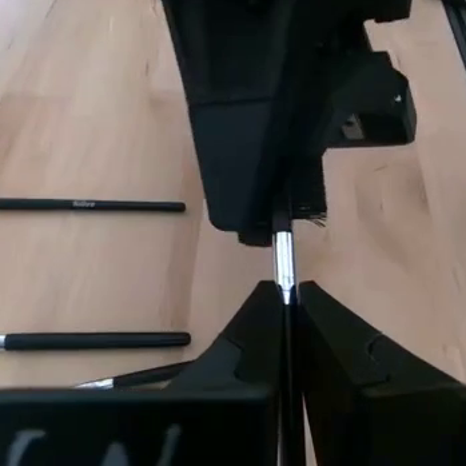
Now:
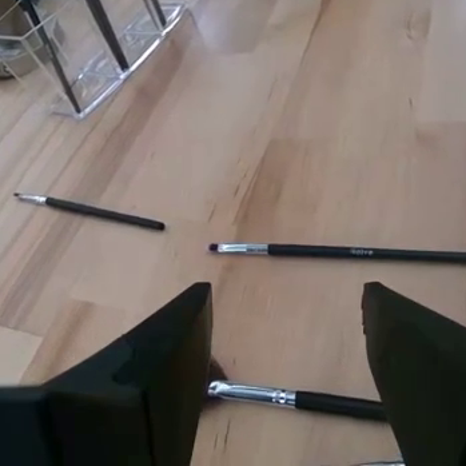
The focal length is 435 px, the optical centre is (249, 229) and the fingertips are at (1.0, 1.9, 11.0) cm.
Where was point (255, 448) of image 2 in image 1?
out of view
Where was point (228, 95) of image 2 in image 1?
out of view
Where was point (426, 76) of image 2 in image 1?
[164, 46]
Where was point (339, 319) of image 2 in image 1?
[59, 266]
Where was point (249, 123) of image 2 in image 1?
out of view
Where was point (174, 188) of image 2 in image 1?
out of view
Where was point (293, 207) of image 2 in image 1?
[22, 161]
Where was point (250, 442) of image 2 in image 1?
out of view
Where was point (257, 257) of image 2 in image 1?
out of view
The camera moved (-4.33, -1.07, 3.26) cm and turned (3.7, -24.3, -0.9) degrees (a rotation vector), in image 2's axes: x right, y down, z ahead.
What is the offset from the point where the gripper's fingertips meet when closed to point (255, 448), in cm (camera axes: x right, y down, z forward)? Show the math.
Match in image 1: out of view, so can't triangulate
Depth by eye ≈ 18.8 cm
Right of the camera = (x - centre x) · depth / focal length = (255 - 249) · 18.8 / 435 = 0.3 cm
Down from the camera = (y - centre y) · depth / focal length = (448 - 229) · 18.8 / 435 = 9.5 cm
From the fingertips = (right, down, depth) - fingertips = (0.3, 9.5, 18.8) - (1.0, 1.9, 11.0) = (-0.7, 7.6, 7.8) cm
Between the fingers? no
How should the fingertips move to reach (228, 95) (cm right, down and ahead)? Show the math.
Match in image 1: out of view, so can't triangulate
Depth by eye ≈ 34.1 cm
Right of the camera = (x - centre x) · depth / focal length = (228 - 249) · 34.1 / 435 = -1.6 cm
Down from the camera = (y - centre y) · depth / focal length = (95 - 229) · 34.1 / 435 = -10.5 cm
From the fingertips = (right, down, depth) - fingertips = (-1.6, -10.5, 34.1) - (1.0, 1.9, 11.0) = (-2.6, -12.4, 23.1) cm
Between the fingers? no
